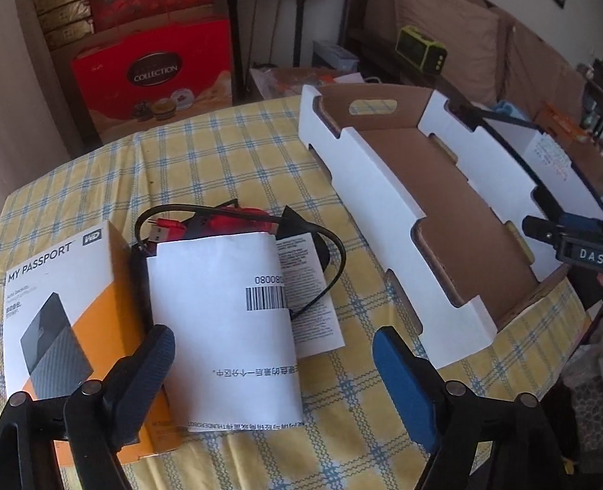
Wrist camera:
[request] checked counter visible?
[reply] yes
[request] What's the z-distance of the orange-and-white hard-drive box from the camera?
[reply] The camera is 4.6 in from the orange-and-white hard-drive box.
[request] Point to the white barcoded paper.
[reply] (229, 325)
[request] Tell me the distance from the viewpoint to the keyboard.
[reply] There isn't a keyboard in this view.
